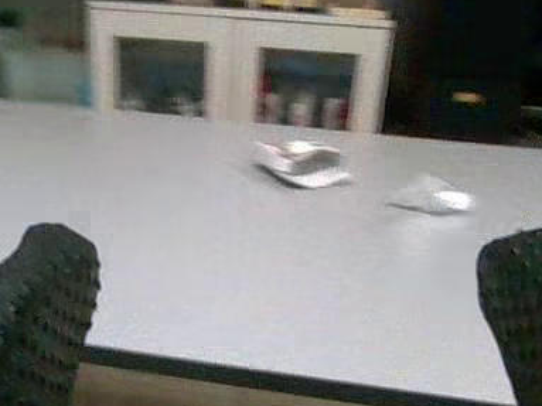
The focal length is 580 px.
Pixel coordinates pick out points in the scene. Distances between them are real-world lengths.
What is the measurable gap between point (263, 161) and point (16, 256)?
2.003ft

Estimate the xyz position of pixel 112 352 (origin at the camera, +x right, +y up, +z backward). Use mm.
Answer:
(-97, -92, -347)

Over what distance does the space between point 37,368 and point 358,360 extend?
0.31 m

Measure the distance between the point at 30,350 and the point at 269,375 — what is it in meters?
0.28

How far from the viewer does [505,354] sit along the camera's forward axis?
0.316ft

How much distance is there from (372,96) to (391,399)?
3.370 feet

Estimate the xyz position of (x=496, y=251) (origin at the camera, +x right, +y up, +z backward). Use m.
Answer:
(0.039, -0.008, -0.099)

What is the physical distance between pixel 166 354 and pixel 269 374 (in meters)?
0.06

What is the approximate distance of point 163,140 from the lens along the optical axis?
0.83m

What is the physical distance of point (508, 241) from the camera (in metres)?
0.10

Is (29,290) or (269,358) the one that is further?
(269,358)

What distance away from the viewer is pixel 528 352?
8.8cm

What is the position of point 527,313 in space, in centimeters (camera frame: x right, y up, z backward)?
(3.9, -1.7, -8.9)

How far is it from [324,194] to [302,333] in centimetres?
28.7

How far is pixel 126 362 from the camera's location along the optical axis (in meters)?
0.35

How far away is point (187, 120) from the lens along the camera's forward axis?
929 mm

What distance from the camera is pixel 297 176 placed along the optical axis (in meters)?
0.67

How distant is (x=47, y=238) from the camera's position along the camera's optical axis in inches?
3.48

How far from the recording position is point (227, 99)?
131.1 centimetres
